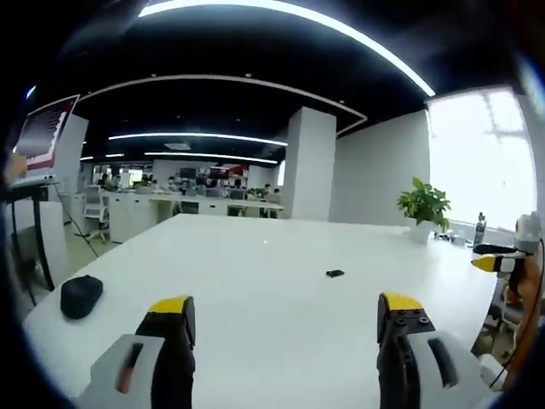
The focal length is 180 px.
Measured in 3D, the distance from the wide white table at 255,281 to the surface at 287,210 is 286.3 cm.
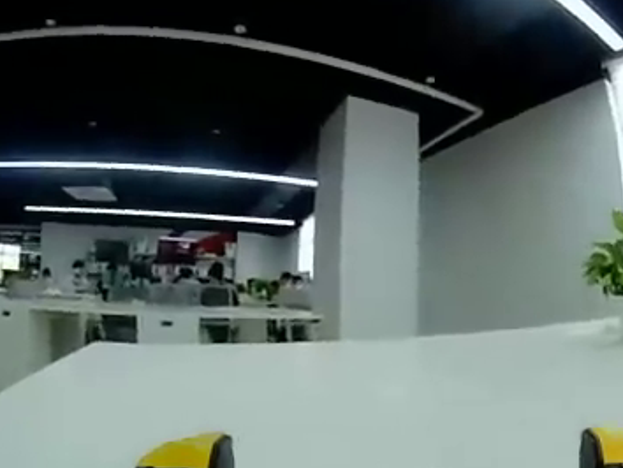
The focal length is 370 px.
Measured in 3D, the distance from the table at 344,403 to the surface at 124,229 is 582.3 cm.
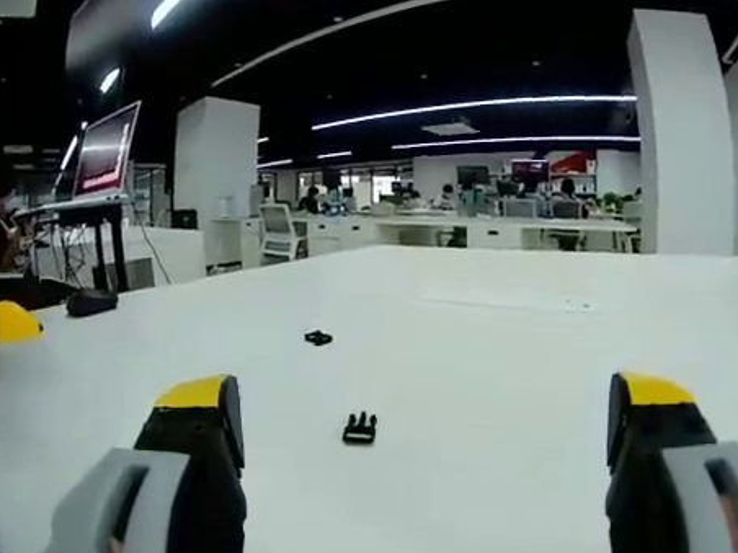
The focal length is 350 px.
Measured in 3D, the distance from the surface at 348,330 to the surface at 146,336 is 26.5 cm.
